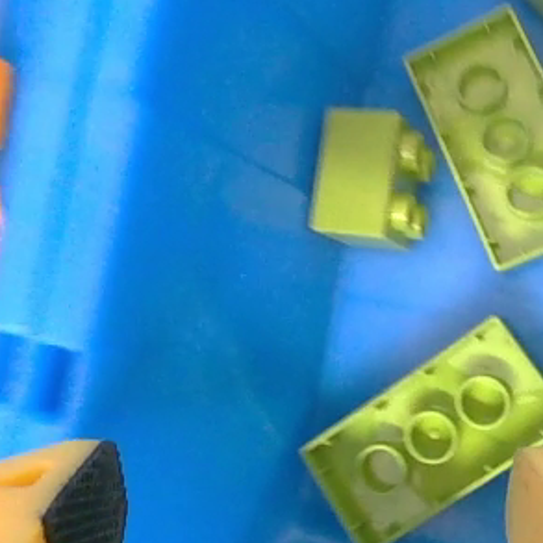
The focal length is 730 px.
If you removed whichever of the lime green lego at (436, 436) or the lime green brick at (534, 195) is further right in the image, which would remain? Format: JSON
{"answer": "the lime green lego"}

Turning the photo upside down by spinning it 180 degrees, on which side would the lime green brick at (534, 195) appear, left or right? Format: JSON
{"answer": "left"}

Is the lime green lego at (436, 436)'s pixel x-coordinate less than half the image width? Format: JSON
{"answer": "no"}

